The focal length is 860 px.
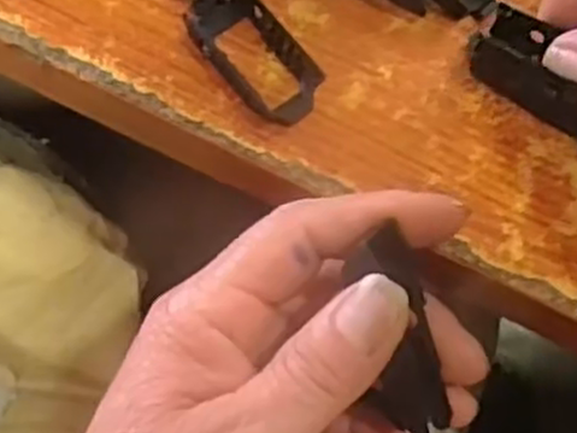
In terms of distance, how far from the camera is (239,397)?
21.7cm

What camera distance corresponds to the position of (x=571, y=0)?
25.5cm

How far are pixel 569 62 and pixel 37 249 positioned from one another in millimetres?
275

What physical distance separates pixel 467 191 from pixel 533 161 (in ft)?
0.077

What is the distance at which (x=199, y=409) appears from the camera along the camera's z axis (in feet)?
0.706

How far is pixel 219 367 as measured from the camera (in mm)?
227

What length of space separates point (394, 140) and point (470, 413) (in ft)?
0.279

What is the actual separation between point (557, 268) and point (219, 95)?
0.114 m

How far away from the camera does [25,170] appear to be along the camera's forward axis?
1.392ft

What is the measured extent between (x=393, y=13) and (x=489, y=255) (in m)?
0.087

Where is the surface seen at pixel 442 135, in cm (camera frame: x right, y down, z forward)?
(4.7, -2.5, 26.7)

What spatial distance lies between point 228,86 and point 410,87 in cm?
5.7

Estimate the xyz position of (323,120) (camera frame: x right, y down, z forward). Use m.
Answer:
(0.011, -0.030, 0.268)

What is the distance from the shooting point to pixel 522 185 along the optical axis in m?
0.262

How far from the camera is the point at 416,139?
10.49 inches

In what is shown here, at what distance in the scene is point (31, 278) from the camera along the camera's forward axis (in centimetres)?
42.1

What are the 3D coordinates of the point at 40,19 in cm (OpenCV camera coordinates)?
(-7.9, -6.2, 27.6)

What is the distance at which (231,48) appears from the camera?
0.276m
